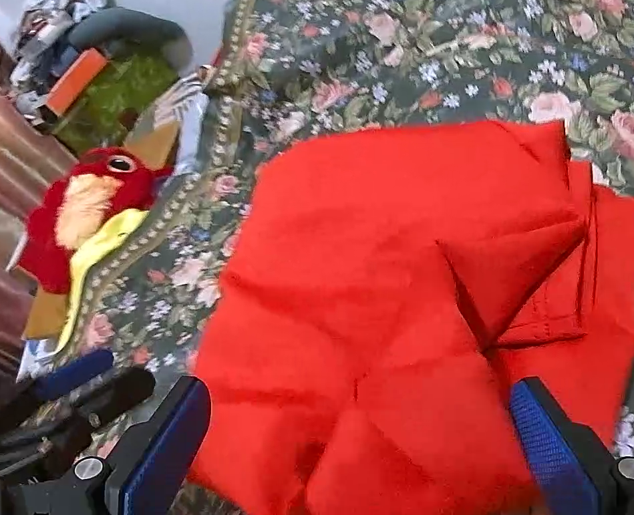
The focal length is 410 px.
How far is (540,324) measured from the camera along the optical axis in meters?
0.156

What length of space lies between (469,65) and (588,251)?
9.22 inches

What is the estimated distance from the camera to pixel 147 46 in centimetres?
150.5

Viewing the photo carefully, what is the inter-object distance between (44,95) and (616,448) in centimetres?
199.2

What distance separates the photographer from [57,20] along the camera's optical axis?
122.8 cm

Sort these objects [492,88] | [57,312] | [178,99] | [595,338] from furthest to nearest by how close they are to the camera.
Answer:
[178,99] → [57,312] → [492,88] → [595,338]

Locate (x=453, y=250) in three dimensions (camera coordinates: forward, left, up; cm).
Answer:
(16.8, -5.8, 0.3)

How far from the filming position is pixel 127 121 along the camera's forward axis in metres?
1.180

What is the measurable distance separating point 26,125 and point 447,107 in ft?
6.171

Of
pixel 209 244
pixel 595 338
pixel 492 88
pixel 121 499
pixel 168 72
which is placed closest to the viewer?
pixel 121 499

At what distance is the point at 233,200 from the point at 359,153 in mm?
320

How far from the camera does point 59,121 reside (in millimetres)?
1414

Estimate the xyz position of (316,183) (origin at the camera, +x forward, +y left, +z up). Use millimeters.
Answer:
(251, 1, 46)

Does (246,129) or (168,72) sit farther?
(168,72)

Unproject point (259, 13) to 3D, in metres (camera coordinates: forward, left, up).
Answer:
(0.577, 0.101, 0.394)

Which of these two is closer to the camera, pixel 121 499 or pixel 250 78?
pixel 121 499

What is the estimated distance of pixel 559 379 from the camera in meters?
0.140

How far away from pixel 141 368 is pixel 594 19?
0.532 metres

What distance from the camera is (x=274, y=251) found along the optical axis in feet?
0.811

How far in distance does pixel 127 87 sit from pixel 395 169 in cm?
160.2

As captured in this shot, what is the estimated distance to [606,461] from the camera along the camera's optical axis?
62 mm

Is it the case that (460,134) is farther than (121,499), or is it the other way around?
(460,134)

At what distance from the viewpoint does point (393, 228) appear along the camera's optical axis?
21.0 cm
